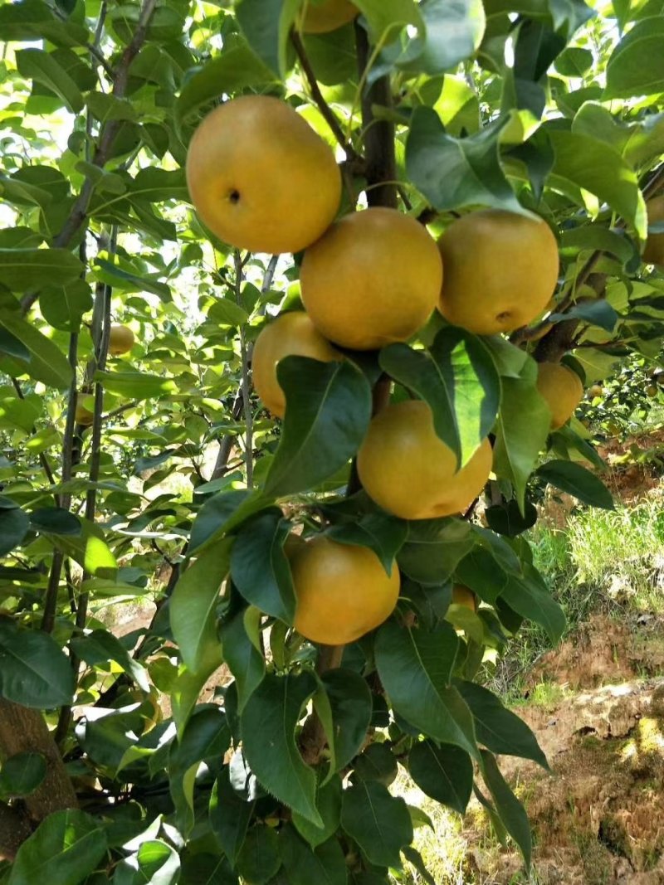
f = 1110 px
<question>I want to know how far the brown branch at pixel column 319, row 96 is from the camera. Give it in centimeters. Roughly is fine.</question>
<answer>63cm</answer>
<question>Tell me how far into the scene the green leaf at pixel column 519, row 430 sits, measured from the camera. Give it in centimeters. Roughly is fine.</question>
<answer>66cm</answer>
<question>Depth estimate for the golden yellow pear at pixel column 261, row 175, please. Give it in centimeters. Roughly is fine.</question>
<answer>58cm</answer>
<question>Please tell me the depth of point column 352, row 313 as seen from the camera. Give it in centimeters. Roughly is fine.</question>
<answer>62cm</answer>
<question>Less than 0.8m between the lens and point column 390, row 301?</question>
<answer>Yes</answer>
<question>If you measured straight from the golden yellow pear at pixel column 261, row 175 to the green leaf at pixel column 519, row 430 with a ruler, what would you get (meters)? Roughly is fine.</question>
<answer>0.22m</answer>
